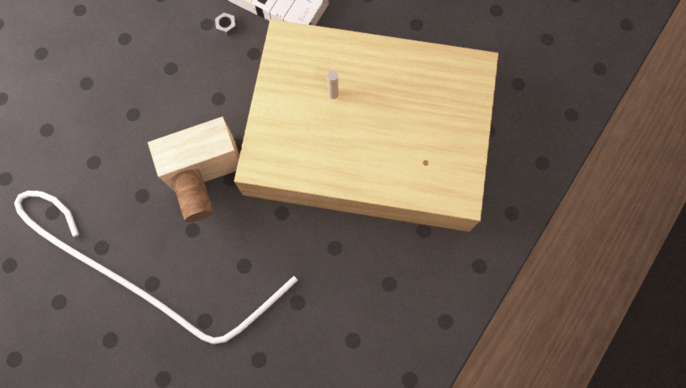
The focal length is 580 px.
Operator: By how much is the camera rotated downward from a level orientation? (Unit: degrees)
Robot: about 75°
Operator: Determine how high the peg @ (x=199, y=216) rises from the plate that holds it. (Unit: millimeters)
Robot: about 40 millimetres
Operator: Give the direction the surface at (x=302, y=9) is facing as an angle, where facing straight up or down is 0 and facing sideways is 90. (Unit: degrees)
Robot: about 0°
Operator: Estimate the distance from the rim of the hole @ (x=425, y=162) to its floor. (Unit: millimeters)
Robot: about 4 millimetres
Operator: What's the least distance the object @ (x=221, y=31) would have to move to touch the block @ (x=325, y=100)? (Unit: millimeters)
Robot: about 43 millimetres
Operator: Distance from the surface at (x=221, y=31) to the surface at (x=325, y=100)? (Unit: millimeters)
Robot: about 147 millimetres
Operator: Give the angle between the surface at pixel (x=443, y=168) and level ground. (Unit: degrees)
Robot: about 0°
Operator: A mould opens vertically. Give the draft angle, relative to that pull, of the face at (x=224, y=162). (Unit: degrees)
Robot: about 0°
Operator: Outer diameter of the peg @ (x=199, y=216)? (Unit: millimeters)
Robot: about 26 millimetres
